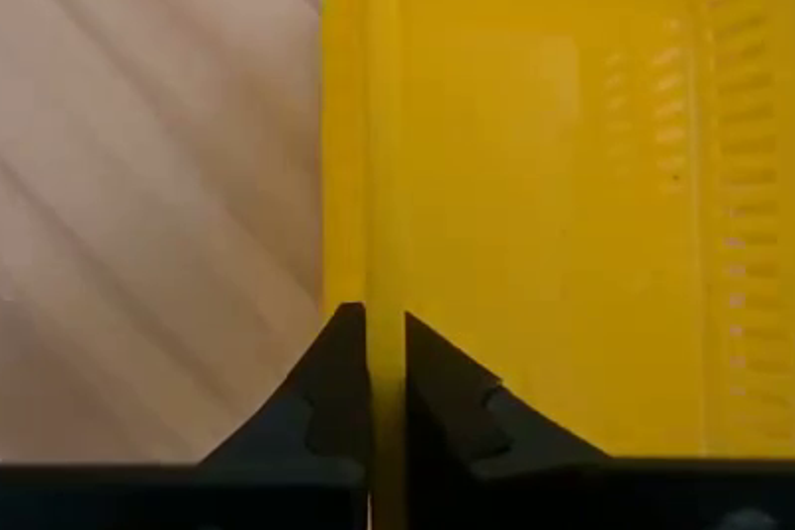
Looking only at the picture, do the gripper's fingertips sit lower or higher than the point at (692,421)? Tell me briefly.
The gripper's fingertips are higher in the picture.
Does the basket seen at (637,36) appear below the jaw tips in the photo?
No.
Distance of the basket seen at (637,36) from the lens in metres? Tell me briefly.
Around 0.181 meters.
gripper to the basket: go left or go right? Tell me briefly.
Right.
